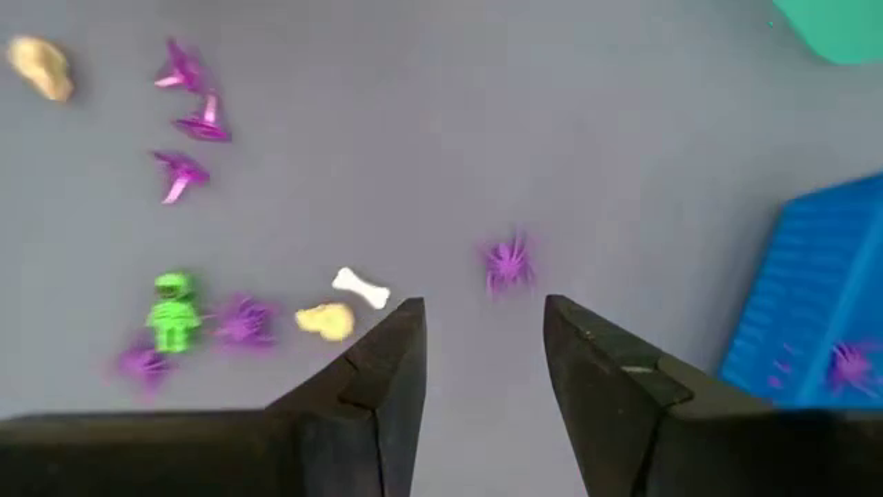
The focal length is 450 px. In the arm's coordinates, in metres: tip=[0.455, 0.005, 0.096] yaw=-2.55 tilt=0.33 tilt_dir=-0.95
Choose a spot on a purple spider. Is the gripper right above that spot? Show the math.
Purple spider: pixel (507, 260)
Spot straight below the gripper: (469, 281)
Error right in the image ≈ 0.017 m
Error up in the image ≈ 0.009 m
Image right, in the arm's axes = (cos(yaw), sin(yaw)) = (cos(-2.55), sin(-2.55)) = (-0.830, -0.558)
Image up, in the arm's axes = (-sin(yaw), cos(yaw)) = (0.558, -0.830)
Move = error right × image right + error up × image up = 0.017 × (-0.830, -0.558) + 0.009 × (0.558, -0.830) = (-0.009, -0.017) m
New position = tip + move = (0.455, 0.005) + (-0.009, -0.017) = (0.446, -0.012) m
Length of the move = √((-0.009)² + (-0.017)²) = 0.019 m
Lined up (within 0.02 m)? 0.019 < 0.02, so yes
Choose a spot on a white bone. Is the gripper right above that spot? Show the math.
White bone: pixel (348, 282)
Spot straight below the gripper: (469, 281)
Error right in the image ≈ -0.054 m
Error up in the image ≈ 0.000 m
Image right, in the arm's axes = (cos(yaw), sin(yaw)) = (cos(-2.55), sin(-2.55)) = (-0.830, -0.558)
Image up, in the arm's axes = (-sin(yaw), cos(yaw)) = (0.558, -0.830)
Move = error right × image right + error up × image up = -0.054 × (-0.830, -0.558) + 0.000 × (0.558, -0.830) = (0.045, 0.030) m
New position = tip + move = (0.455, 0.005) + (0.045, 0.030) = (0.500, 0.035) m
Length of the move = √(0.045² + 0.030²) = 0.054 m
Lined up (within 0.02 m)? 0.054 ≥ 0.02, so no
